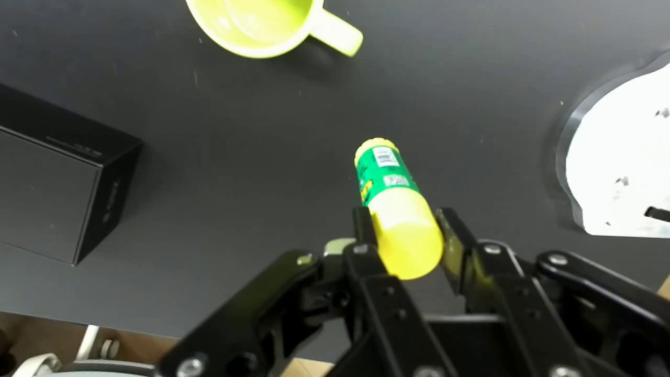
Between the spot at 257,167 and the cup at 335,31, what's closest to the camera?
cup at 335,31
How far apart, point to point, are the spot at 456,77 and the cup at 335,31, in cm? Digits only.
14
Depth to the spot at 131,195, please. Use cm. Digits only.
38
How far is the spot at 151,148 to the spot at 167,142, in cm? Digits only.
2
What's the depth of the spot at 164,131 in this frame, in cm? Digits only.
36
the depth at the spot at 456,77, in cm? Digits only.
35
